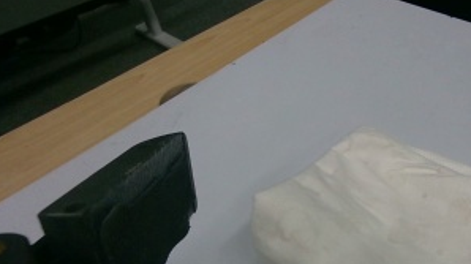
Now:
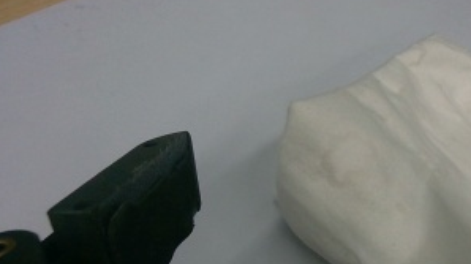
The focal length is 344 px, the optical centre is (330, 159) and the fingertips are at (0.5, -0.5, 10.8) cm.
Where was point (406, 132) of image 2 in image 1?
[335, 199]
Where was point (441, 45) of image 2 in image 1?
[364, 134]
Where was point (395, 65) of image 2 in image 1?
[331, 154]
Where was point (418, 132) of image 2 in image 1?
[345, 198]
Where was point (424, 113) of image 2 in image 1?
[353, 184]
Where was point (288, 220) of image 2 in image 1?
out of view
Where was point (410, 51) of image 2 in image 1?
[342, 142]
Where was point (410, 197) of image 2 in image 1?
[333, 242]
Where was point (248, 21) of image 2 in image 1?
[229, 136]
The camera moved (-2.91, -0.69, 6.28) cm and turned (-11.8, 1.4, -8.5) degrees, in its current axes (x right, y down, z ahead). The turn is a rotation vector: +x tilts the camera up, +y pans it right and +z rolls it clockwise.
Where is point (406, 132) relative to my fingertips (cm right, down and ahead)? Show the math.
Match in image 1: (335, 199)
Lens distortion: small
Corrected for the turn = (335, 199) rotated by (11.8, -1.4, 8.5) degrees = (326, 128)
Disparity in x = 326 - 406 = -80 px
Pixels from centre = 326 - 330 = -4 px
Depth = (focal length × move right - pixels from centre × move ahead) / disparity = (344 × (-2.91) - (-4) × 6.28) / (-80) = (-1001.04 - (-25.12)) / (-80) = -975.92 / (-80) = 12.2 cm
Right of the camera = (x - centre x) × depth / focal length = (406 - 330) × 12.2 / 344 = 2.7 cm
Down from the camera = (y - centre y) × depth / focal length = (132 - 159) × 12.2 / 344 = -1.0 cm
From the fingertips = (right, down, depth) - fingertips = (2.7, -1.0, 12.2) - (0.5, -0.5, 10.8) = (2.2, -0.5, 1.4) cm
Would the fingertips close on that exact spot? no
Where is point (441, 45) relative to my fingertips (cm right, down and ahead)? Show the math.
Match in image 1: (364, 134)
Lens distortion: small
Corrected for the turn = (364, 134) rotated by (11.8, -1.4, 8.5) degrees = (365, 66)
Disparity in x = 365 - 441 = -76 px
Pixels from centre = 365 - 330 = 35 px
Depth = (focal length × move right - pixels from centre × move ahead) / disparity = (344 × (-2.91) - 35 × 6.28) / (-76) = (-1001.04 - 219.8) / (-76) = -1220.84 / (-76) = 16.1 cm
Right of the camera = (x - centre x) × depth / focal length = (441 - 330) × 16.1 / 344 = 5.2 cm
Down from the camera = (y - centre y) × depth / focal length = (45 - 159) × 16.1 / 344 = -5.3 cm
From the fingertips = (right, down, depth) - fingertips = (5.2, -5.3, 16.1) - (0.5, -0.5, 10.8) = (4.7, -4.8, 5.3) cm
Would the fingertips close on that exact spot? no
